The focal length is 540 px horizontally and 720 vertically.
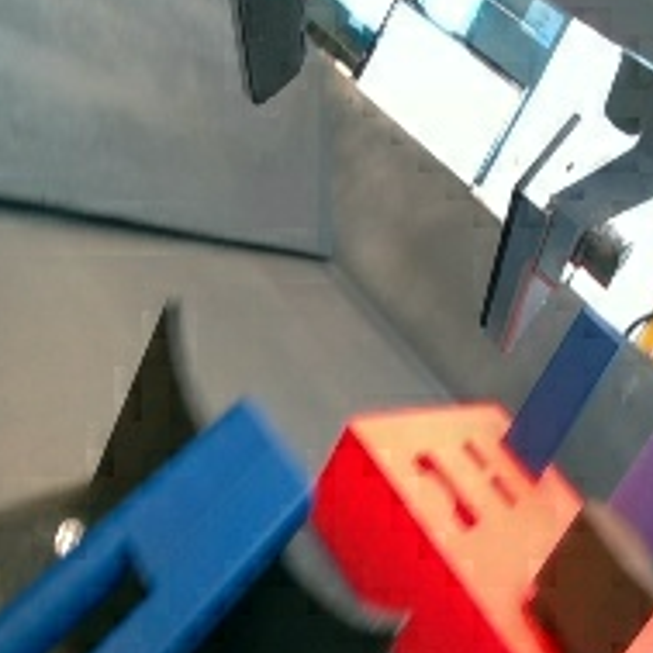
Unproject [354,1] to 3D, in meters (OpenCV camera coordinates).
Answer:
(0.157, -1.384, 2.970)

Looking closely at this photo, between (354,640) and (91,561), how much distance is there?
7.9cm

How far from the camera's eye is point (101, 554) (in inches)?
6.32

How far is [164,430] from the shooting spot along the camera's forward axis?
0.206 m

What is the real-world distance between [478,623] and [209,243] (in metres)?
0.326

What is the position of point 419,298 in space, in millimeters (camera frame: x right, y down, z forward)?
(106, -24, 608)

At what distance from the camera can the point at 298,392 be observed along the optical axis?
0.393 m

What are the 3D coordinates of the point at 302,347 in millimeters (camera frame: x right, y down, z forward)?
(-19, 12, 446)

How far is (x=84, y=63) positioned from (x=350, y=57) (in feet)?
9.139

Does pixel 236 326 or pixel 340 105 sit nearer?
pixel 236 326

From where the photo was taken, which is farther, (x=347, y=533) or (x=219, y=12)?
(x=219, y=12)

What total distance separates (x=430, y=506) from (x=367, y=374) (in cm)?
21.4

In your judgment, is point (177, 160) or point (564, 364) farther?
point (177, 160)

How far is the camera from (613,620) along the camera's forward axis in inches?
9.29

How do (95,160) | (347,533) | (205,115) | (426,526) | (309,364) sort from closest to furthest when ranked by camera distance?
(426,526)
(347,533)
(95,160)
(309,364)
(205,115)

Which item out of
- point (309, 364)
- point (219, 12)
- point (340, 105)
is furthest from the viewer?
point (340, 105)

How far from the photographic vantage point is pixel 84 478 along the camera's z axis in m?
0.235

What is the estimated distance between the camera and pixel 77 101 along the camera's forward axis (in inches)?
14.60

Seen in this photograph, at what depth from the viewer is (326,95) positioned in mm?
680

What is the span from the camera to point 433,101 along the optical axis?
7.747 ft

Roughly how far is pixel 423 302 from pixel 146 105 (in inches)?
12.98

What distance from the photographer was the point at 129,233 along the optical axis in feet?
1.321

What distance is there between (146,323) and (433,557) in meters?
0.199
